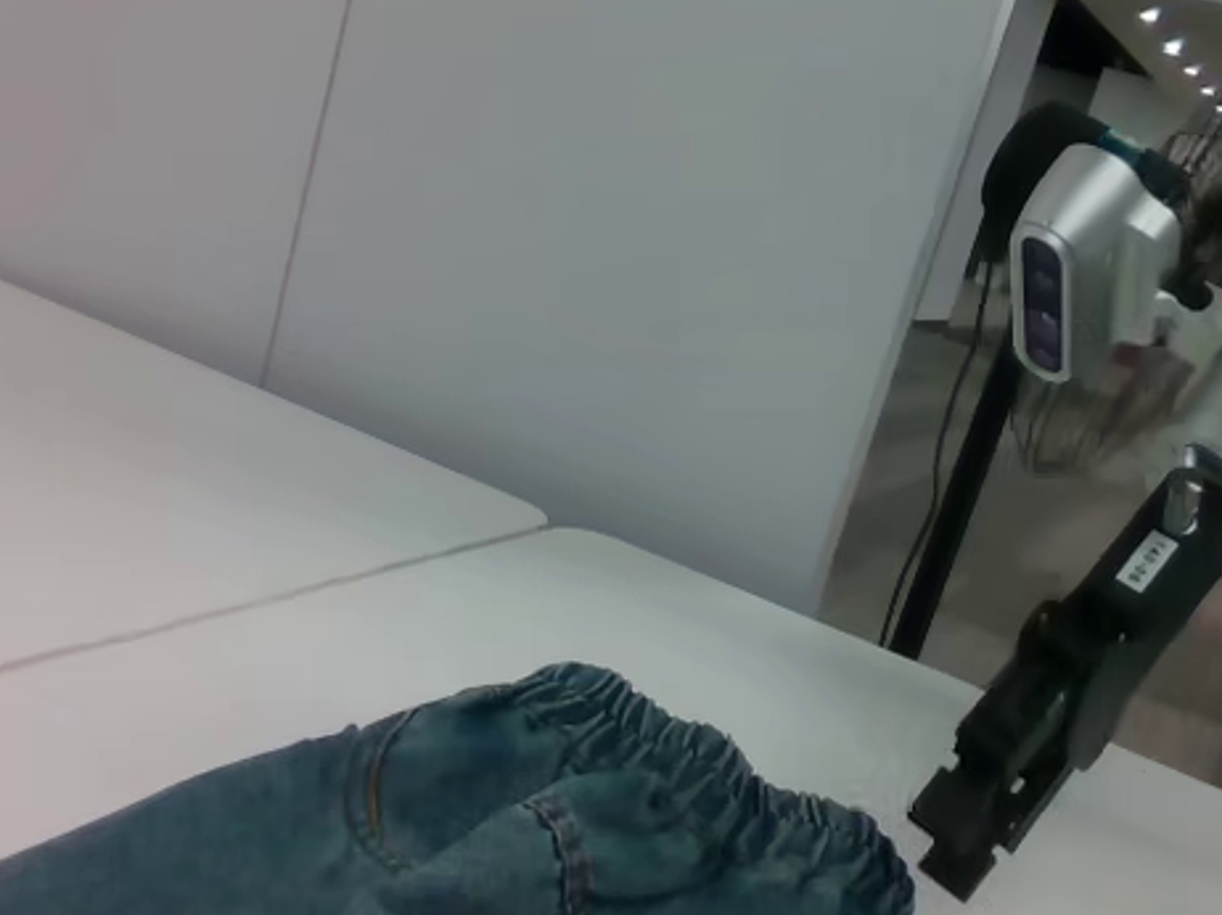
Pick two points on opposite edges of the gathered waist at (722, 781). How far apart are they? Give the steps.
Actual span: about 2.6 cm
Opposite edges: (698, 825), (739, 751)
Apparent span = sqrt((739 - 698)^2 + (825 - 751)^2) = 85 px
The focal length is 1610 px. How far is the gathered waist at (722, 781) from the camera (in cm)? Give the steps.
Depth = focal length * actual span / apparent span = 1610 * 2.6 / 85 = 49.2 cm
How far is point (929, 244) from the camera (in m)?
0.872
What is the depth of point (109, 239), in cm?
106.1
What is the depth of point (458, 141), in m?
0.964
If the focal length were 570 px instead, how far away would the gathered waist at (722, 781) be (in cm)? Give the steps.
Depth = focal length * actual span / apparent span = 570 * 2.6 / 85 = 17.4 cm
